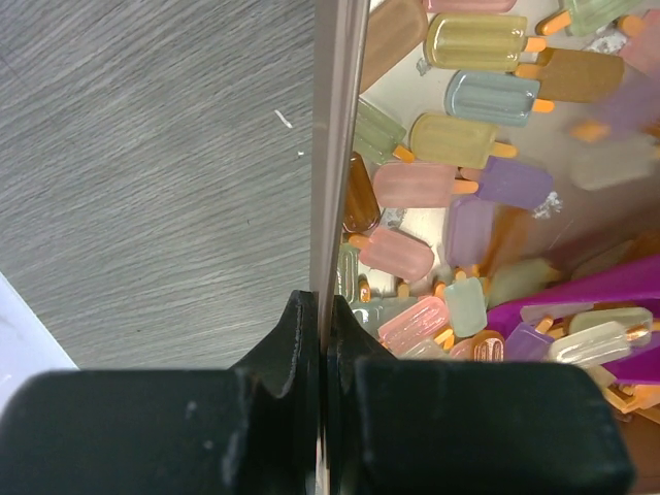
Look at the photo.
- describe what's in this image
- A wrist or gripper camera looks past dark gripper fingers at a grey wood-grain surface beside a container of small popsicle-shaped pieces in various colours, with a purple scoop holding some of them.
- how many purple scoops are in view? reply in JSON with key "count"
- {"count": 1}
- Please report the distance between the lens and the table @ (155, 154). Round it.
- ~22 centimeters
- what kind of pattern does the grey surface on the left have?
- streaky wood grain
- Any idea how far the candies @ (453, 139) is from the table @ (155, 154)? Round it.
- ~16 centimeters
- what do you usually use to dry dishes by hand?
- a dish towel
